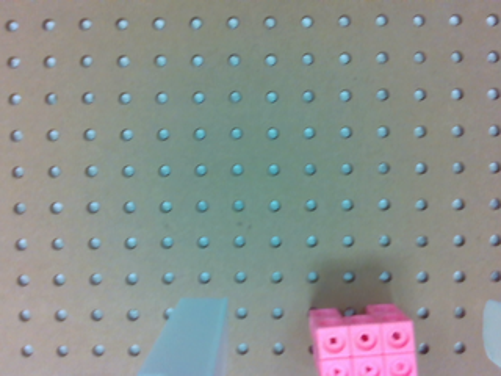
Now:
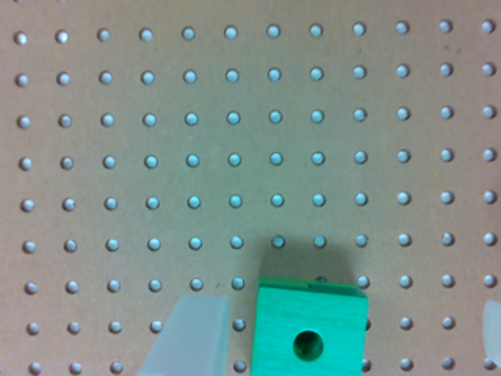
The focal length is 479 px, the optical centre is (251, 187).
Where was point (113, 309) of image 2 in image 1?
out of view
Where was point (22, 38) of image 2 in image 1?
out of view
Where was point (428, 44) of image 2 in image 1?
[223, 221]
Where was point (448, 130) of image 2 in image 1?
[241, 293]
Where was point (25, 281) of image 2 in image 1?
out of view
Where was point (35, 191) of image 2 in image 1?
out of view
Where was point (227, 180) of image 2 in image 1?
[53, 334]
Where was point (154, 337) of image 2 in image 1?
out of view
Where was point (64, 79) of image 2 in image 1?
out of view
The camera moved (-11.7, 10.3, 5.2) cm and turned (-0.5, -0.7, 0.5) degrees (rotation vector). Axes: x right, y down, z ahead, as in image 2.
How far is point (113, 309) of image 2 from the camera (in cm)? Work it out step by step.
In image 1: out of view, so can't triangulate
Depth by eye ≈ 28.7 cm
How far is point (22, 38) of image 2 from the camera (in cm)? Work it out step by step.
In image 1: out of view, so can't triangulate
Depth by eye ≈ 28.1 cm
